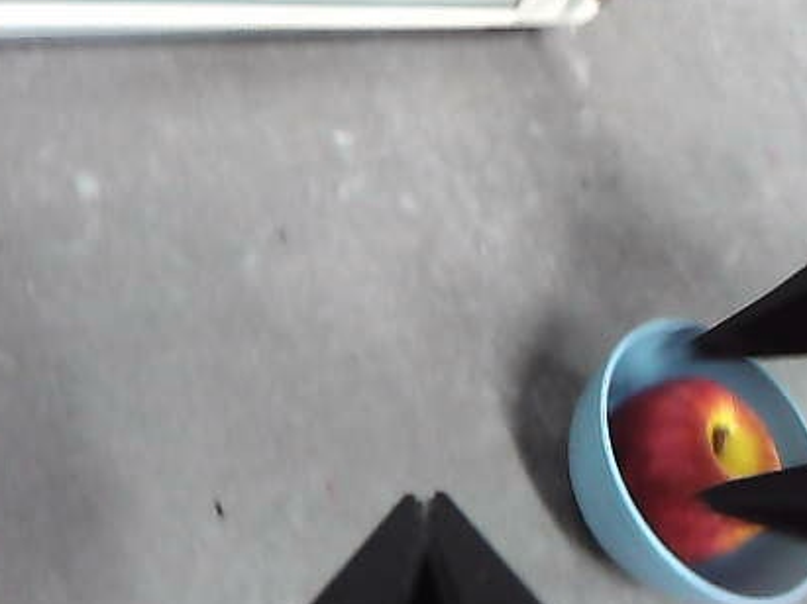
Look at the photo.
Distance from the claw tips to the apple is estimated at 0.259 m.
Distance from the claw tips to the bowl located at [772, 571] is estimated at 0.288 m.
